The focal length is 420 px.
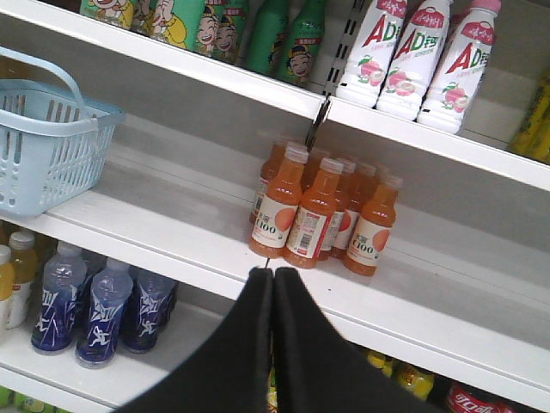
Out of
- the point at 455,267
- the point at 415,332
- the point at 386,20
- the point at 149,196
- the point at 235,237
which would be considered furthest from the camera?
the point at 455,267

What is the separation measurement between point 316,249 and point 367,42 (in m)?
0.346

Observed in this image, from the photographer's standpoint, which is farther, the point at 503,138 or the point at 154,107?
the point at 154,107

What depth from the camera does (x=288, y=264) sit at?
0.748 metres

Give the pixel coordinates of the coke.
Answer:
[468,401]

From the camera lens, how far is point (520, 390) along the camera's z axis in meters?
0.628

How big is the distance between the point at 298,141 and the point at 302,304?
33.15 inches

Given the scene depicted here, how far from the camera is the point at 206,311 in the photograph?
104.6cm

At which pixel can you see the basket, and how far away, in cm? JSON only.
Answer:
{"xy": [43, 146], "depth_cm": 57.5}

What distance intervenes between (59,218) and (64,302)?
194 mm

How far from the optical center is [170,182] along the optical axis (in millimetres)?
965

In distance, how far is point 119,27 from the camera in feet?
1.975

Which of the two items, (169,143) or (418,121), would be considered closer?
(418,121)

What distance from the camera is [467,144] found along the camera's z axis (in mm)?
543

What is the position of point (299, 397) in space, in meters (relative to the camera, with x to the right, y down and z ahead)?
(0.004, 0.029, 0.062)

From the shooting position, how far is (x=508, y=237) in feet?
3.018

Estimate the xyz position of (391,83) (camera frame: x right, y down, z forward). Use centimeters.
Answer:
(17.4, -16.2, 63.1)

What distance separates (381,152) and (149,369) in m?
0.639

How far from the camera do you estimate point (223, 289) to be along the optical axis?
25.35 inches
